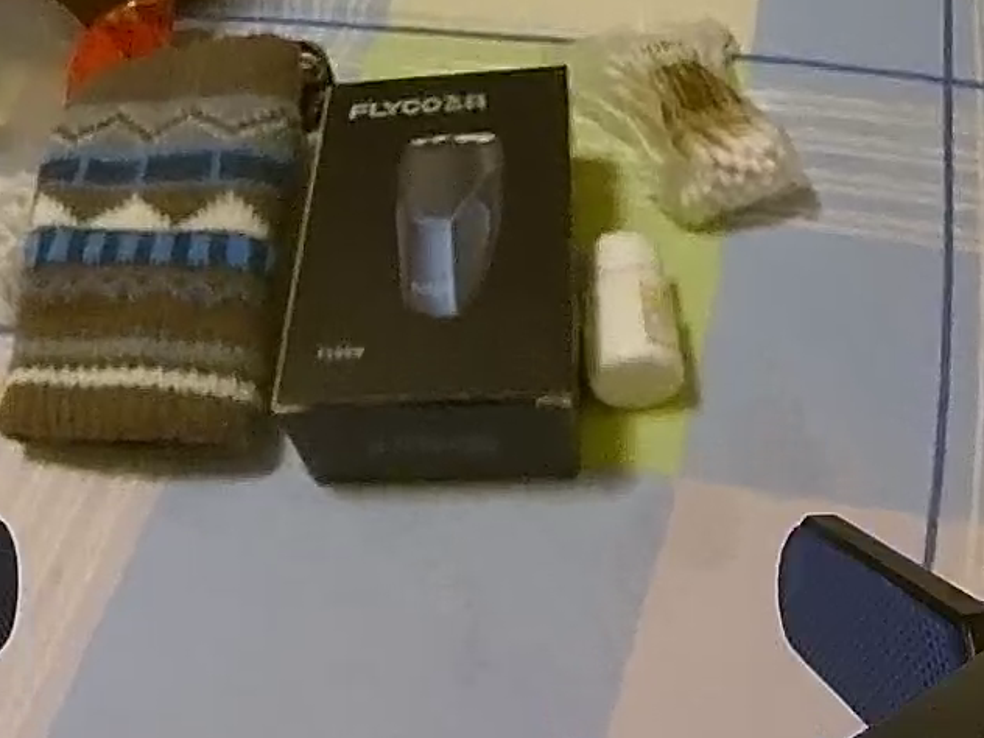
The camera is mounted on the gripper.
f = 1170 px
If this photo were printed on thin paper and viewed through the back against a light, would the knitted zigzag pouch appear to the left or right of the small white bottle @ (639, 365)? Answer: right
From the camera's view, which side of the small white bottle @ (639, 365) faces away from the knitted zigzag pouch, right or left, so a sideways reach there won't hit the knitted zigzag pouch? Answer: right
